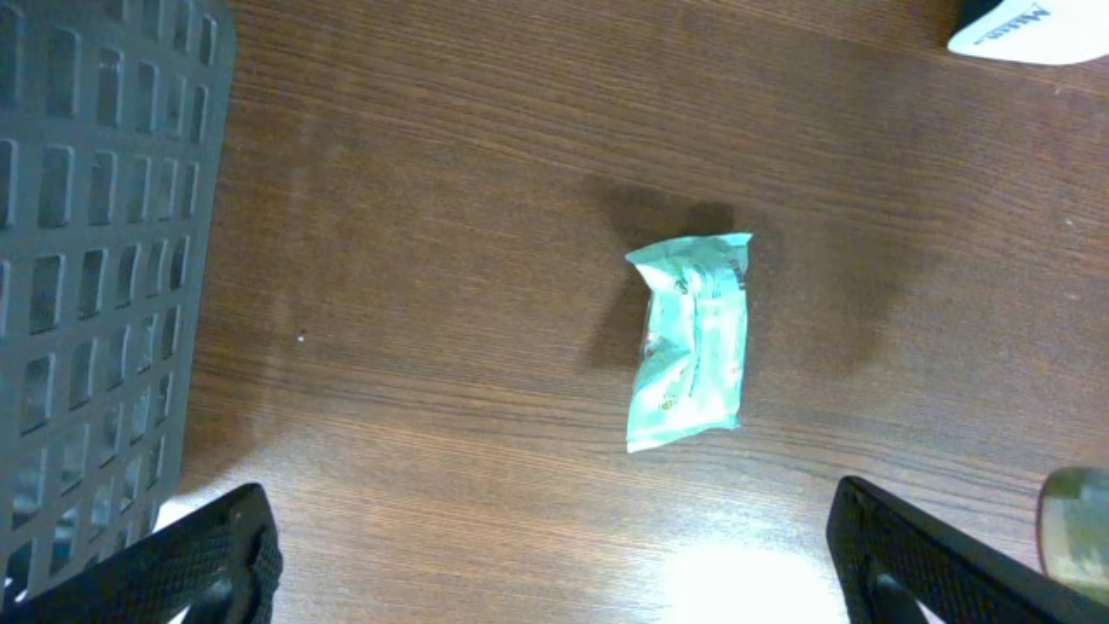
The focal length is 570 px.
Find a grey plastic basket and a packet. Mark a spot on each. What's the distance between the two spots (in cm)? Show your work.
Grey plastic basket: at (116, 63), depth: about 21.5 cm
Packet: at (690, 267), depth: about 29.7 cm
Gap in the image plane: about 25.2 cm
Depth gap = 29.7 - 21.5 = 8.2 cm
Straight-line distance = sqrt(gap in the image plane^2 + depth gap^2) = sqrt(25.2^2 + 8.2^2) = 26.5 cm
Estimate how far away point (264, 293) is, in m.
0.337
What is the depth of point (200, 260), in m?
0.323
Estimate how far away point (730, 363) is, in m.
0.314
